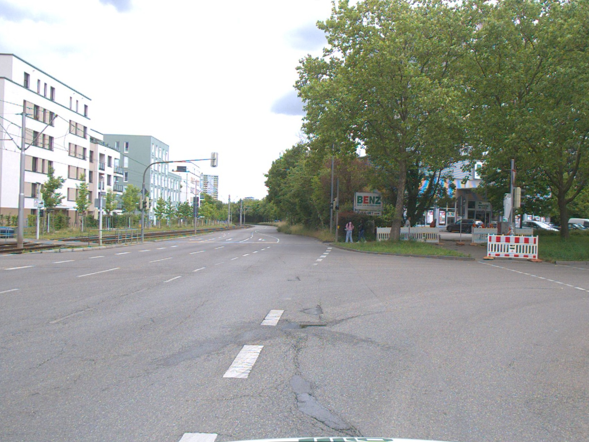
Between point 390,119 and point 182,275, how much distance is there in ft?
77.6

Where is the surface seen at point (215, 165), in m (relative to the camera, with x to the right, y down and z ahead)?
(-5.72, -3.83, 43.53)

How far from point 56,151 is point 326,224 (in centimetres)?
4108

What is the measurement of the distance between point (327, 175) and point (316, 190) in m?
2.06

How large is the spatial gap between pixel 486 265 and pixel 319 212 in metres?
30.7

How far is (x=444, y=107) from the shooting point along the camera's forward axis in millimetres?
29231

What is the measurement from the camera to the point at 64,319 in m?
9.32

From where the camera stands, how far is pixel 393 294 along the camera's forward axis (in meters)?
12.7

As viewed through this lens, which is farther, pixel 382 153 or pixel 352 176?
pixel 352 176

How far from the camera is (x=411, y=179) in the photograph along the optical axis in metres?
42.8

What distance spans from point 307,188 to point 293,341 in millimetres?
46627

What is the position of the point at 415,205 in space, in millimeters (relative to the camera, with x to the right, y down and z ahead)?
(8928, -1063, 43572)

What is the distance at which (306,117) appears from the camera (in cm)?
3582

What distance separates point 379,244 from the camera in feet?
116

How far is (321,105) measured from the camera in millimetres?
33687

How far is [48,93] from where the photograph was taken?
7266 cm

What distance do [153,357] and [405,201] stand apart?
125ft

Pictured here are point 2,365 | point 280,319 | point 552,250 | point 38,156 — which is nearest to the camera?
point 2,365

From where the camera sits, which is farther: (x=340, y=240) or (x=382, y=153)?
(x=340, y=240)

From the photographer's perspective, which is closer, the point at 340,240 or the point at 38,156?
the point at 340,240

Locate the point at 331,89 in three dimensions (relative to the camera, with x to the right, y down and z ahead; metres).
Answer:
(1.98, -6.64, 31.44)

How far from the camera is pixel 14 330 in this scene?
8191mm

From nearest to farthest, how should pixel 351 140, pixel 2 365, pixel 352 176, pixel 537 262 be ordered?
pixel 2 365
pixel 537 262
pixel 351 140
pixel 352 176
